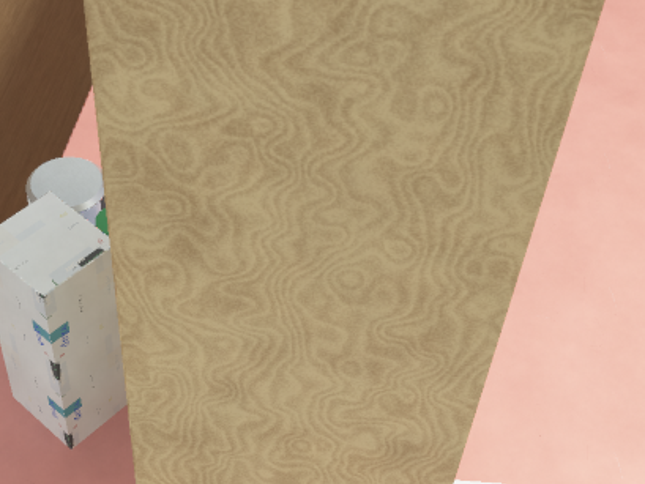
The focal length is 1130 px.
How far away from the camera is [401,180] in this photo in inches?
17.64

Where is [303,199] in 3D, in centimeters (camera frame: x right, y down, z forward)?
(-0.8, -1.7, 46.0)

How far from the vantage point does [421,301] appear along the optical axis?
50.2 cm

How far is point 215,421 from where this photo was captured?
23.18 inches

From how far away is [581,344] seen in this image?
98.7cm

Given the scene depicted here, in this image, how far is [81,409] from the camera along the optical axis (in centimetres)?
85.5

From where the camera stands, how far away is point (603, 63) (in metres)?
1.25

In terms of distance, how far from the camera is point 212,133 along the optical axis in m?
0.44

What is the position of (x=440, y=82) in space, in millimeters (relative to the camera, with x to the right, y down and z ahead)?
(42, -57, 410)

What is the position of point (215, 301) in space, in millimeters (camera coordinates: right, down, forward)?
(-49, 27, 514)

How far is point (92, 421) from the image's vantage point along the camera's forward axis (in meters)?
0.88

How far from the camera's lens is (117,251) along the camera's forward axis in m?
0.49
